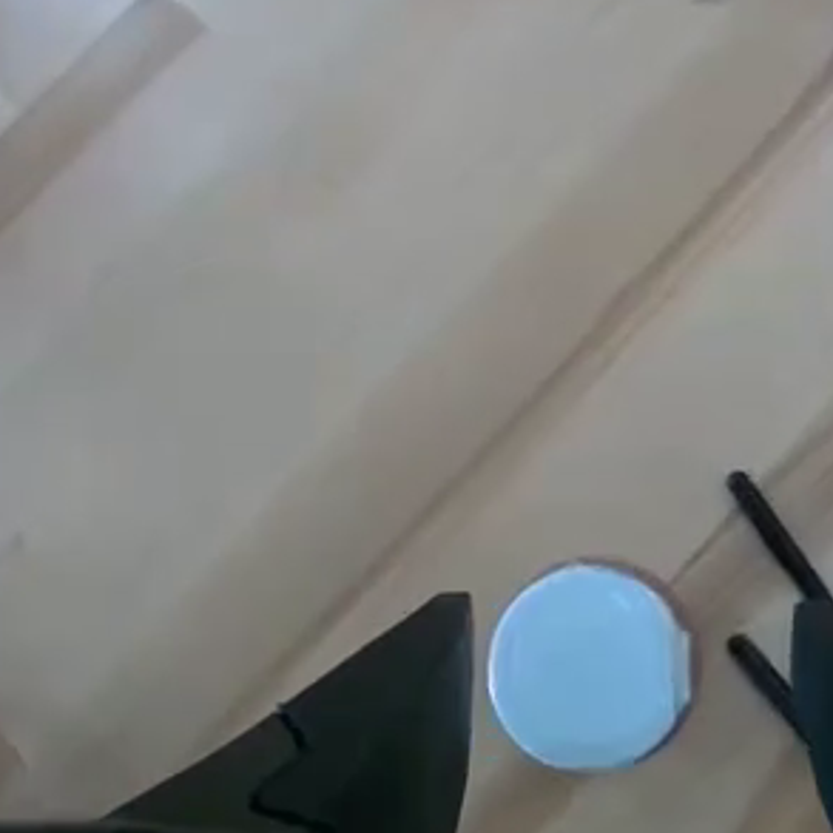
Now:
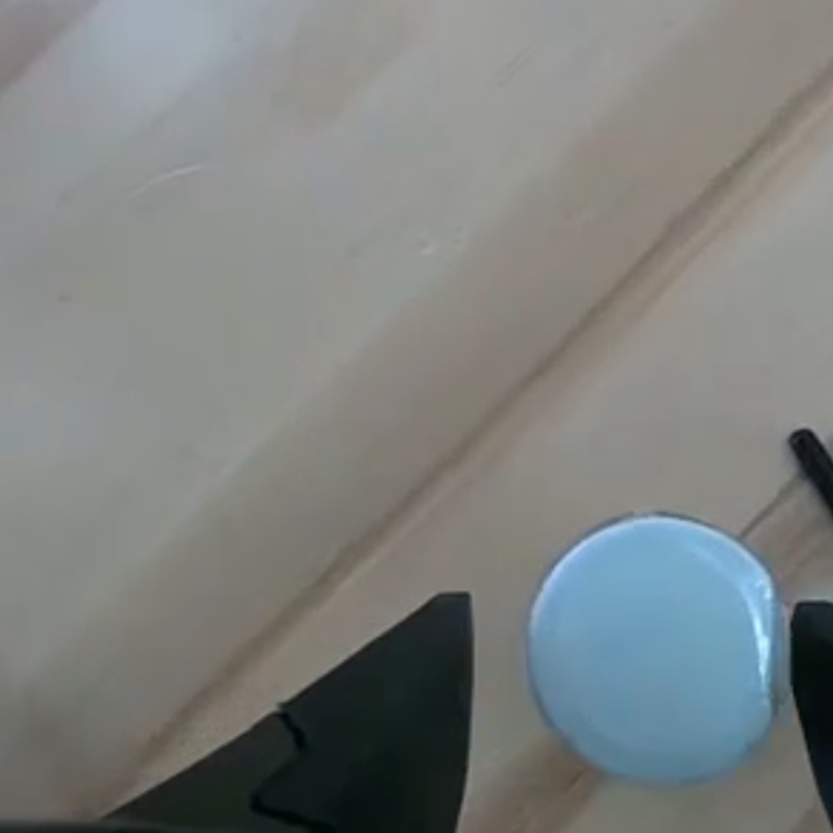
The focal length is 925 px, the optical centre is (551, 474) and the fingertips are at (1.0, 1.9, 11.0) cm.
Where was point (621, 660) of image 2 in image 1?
[561, 678]
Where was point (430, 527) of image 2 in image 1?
[420, 565]
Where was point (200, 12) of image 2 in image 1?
[209, 119]
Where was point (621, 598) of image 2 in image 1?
[560, 639]
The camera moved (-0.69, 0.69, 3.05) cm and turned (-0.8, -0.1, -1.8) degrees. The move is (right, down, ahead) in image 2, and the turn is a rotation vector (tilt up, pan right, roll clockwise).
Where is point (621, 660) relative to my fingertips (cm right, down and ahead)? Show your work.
Match in image 1: (561, 678)
Lens distortion: small
Corrected for the turn = (561, 678) rotated by (0.8, 0.1, 1.8) degrees = (556, 665)
Shift in x = 556 - 621 = -65 px
Pixels from centre = 556 - 551 = 5 px
Depth = (focal length * move right - pixels from centre * move ahead) / shift = (925 * (-0.69) - 5 * 3.05) / (-65) = (-638.25 - 15.25) / (-65) = -653.5 / (-65) = 10.1 cm
Right of the camera = (x - centre x) * depth / focal length = (621 - 551) * 10.1 / 925 = 0.8 cm
Down from the camera = (y - centre y) * depth / focal length = (660 - 474) * 10.1 / 925 = 2.0 cm
From the fingertips = (right, down, depth) - fingertips = (0.8, 2.0, 10.1) - (1.0, 1.9, 11.0) = (-0.2, 0.1, -0.9) cm
Is that point where the fingertips would close? yes
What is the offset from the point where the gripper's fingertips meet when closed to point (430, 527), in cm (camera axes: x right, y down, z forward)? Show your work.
Match in image 1: (420, 565)
Lens distortion: small
Corrected for the turn = (420, 565) rotated by (0.8, 0.1, 1.8) degrees = (419, 548)
Shift in y = 548 - 527 = 21 px
Pixels from centre = 548 - 474 = 74 px
Depth = (focal length * move down - pixels from centre * move ahead) / shift = (925 * 0.69 - 74 * 3.05) / 21 = (638.25 - 225.7) / 21 = 412.55 / 21 = 19.6 cm
Right of the camera = (x - centre x) * depth / focal length = (430 - 551) * 19.6 / 925 = -2.6 cm
Down from the camera = (y - centre y) * depth / focal length = (527 - 474) * 19.6 / 925 = 1.1 cm
From the fingertips = (right, down, depth) - fingertips = (-2.6, 1.1, 19.6) - (1.0, 1.9, 11.0) = (-3.6, -0.8, 8.6) cm
Is that point where the fingertips would close? no
